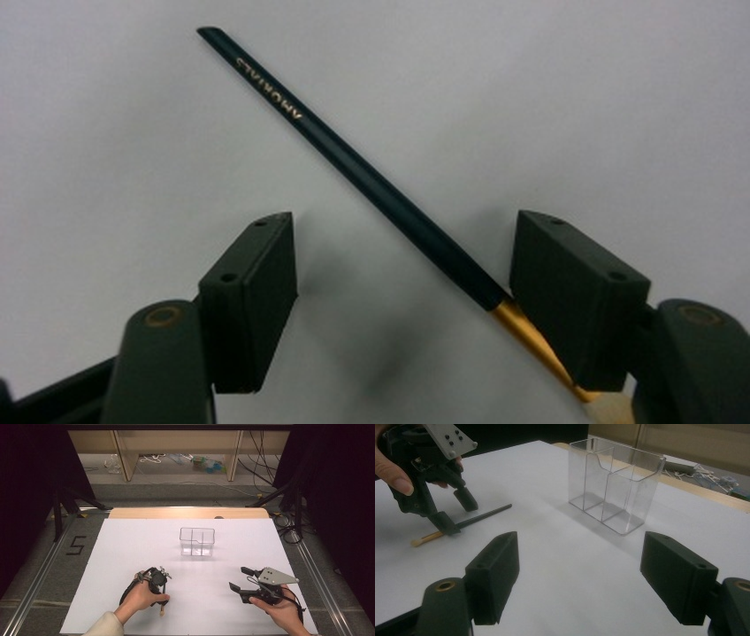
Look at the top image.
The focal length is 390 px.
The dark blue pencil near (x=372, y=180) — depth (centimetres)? About 10.8 centimetres from the camera.
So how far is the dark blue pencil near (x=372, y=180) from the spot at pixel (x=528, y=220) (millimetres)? Around 43 millimetres.
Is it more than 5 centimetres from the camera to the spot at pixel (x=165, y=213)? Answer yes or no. yes
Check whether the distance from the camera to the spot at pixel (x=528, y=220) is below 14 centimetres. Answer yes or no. yes
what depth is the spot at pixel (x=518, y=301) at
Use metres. Close to 0.090 metres.
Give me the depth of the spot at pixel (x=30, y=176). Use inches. Close to 4.4 inches.
